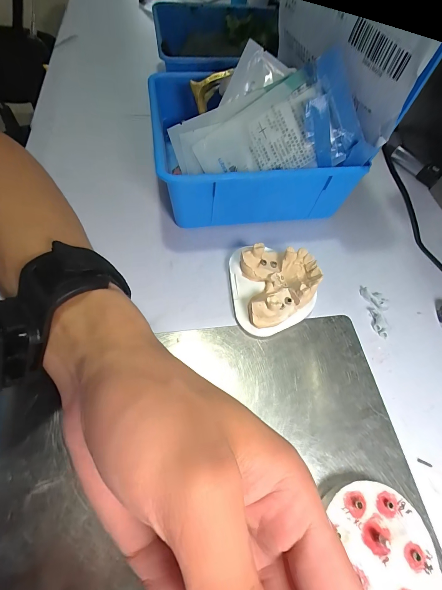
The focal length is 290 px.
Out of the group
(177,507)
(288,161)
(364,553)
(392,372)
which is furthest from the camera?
(288,161)

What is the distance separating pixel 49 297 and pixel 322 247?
21.7 centimetres

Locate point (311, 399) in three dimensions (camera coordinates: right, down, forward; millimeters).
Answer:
(62, 71, 197)

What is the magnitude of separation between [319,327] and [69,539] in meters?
0.201

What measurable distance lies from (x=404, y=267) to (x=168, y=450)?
0.255 metres

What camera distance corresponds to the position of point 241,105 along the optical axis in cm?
21.7

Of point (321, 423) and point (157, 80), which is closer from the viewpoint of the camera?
point (321, 423)

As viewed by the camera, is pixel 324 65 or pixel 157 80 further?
pixel 157 80

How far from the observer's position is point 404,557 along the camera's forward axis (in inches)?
5.73

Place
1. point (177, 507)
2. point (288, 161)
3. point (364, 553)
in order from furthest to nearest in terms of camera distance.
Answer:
point (288, 161) > point (364, 553) > point (177, 507)

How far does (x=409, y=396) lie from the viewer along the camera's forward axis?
20.3cm

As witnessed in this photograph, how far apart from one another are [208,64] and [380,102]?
0.153 m

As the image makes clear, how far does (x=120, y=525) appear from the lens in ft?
0.384

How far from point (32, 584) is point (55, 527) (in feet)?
0.076

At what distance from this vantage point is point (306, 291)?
19.9cm

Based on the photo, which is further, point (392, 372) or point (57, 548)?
point (392, 372)

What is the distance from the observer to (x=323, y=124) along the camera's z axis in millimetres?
208

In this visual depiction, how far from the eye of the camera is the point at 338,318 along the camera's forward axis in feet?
0.747

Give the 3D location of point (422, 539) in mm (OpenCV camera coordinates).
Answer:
(105, 127, 150)

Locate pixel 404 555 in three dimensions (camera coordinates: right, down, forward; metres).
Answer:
(0.093, 0.132, 0.146)

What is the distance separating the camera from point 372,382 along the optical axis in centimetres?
20.5

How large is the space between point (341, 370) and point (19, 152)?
0.895 ft

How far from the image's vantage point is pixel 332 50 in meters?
0.179
